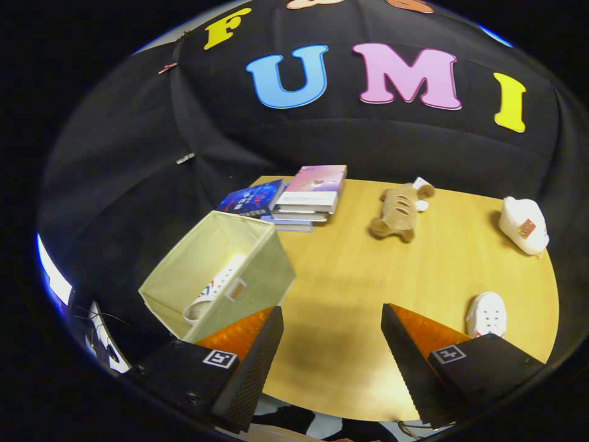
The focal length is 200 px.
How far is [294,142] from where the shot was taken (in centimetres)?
77.8

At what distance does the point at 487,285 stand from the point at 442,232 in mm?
211

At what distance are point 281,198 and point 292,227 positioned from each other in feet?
0.323

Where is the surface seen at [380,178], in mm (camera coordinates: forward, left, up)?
(728, -334, 199)

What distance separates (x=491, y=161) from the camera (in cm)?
43.2

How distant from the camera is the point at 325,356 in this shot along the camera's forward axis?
272 mm

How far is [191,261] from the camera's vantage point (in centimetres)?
43.1

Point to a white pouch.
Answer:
(524, 226)

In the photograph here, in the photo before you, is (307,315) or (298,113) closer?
(307,315)

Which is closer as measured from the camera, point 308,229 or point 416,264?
point 416,264

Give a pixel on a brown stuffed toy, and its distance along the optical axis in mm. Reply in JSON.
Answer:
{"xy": [399, 211], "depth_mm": 450}

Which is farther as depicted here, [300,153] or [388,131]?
[300,153]

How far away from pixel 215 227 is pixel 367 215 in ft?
1.387

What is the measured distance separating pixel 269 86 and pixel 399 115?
1.613 ft

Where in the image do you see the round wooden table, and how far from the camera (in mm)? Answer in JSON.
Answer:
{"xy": [364, 306], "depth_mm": 337}

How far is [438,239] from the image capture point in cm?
40.8

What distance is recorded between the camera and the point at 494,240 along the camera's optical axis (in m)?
0.332

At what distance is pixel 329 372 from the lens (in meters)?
0.244

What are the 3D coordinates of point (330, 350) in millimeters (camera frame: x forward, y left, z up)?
(281, -51, -260)

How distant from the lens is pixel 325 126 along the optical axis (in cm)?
67.0

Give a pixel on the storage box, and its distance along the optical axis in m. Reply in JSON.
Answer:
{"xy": [223, 271], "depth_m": 0.519}
